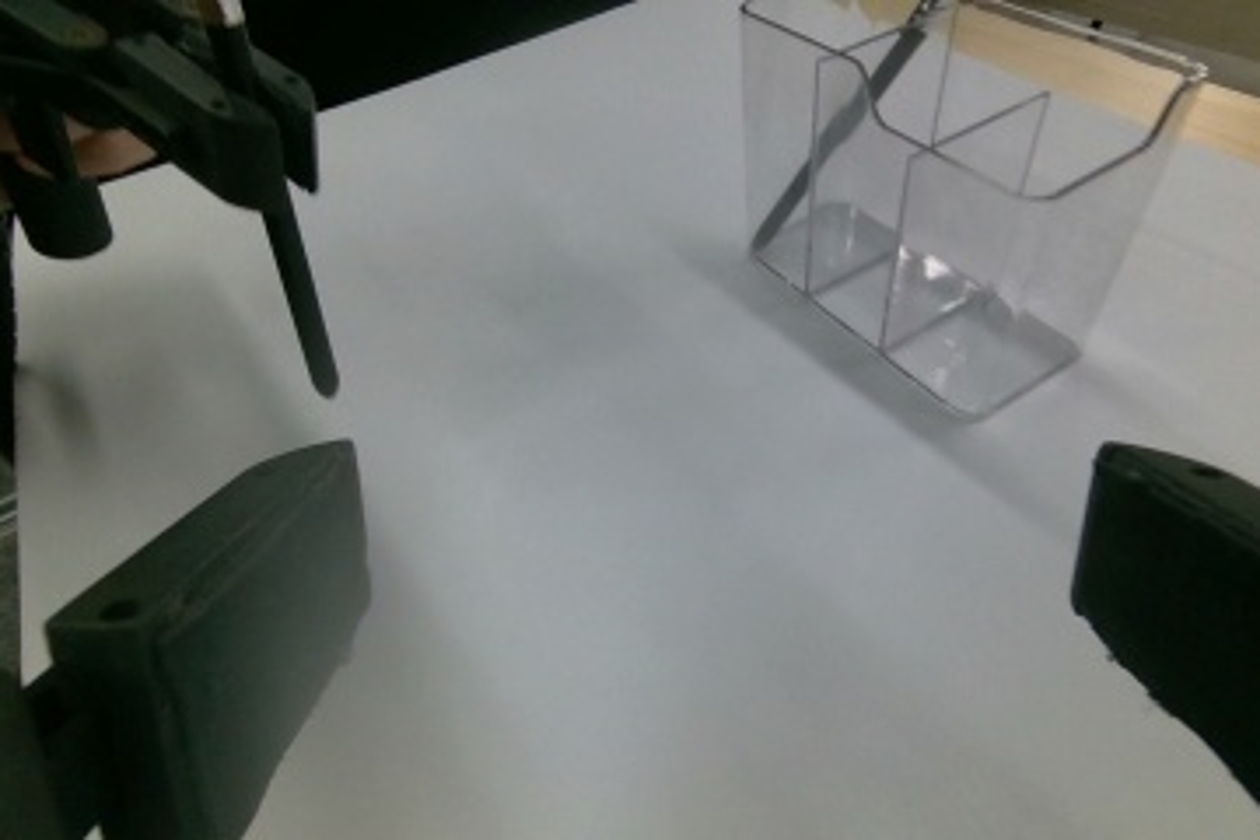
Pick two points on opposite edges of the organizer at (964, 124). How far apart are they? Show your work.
True size ≈ 13.5 cm
Opposite edges: (746, 88), (1122, 258)
Size in the image = √((1122 - 746)² + (258 - 88)²) = 413 px
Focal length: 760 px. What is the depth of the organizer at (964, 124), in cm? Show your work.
Distance = focal length · true size / size in the image = 760 · 13.5 / 413 = 24.8 cm
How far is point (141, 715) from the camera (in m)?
0.055
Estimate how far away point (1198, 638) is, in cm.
7.4
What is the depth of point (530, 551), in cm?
23.9
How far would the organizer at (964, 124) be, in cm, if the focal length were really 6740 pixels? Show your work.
Distance = focal length · true size / size in the image = 6740 · 13.5 / 413 = 220.3 cm
